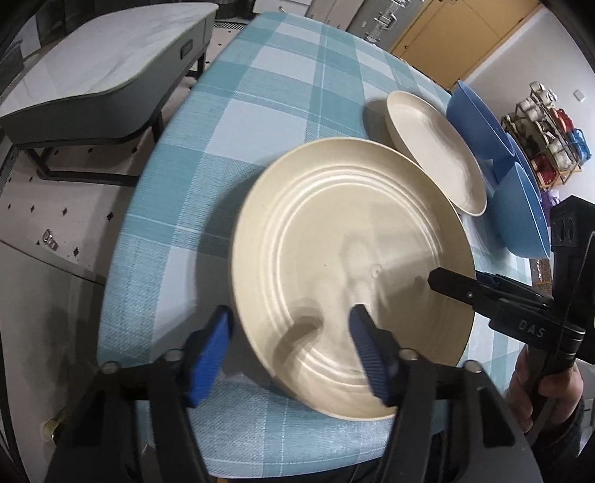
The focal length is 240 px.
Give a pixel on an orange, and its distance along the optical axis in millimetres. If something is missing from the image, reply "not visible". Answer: not visible
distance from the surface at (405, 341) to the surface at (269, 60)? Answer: 324 mm
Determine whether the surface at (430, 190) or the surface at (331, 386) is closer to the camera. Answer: the surface at (331, 386)
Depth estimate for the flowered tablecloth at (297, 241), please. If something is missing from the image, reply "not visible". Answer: not visible
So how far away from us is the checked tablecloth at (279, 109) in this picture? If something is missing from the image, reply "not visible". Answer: 194 mm
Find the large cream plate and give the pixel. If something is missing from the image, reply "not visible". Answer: (351, 269)
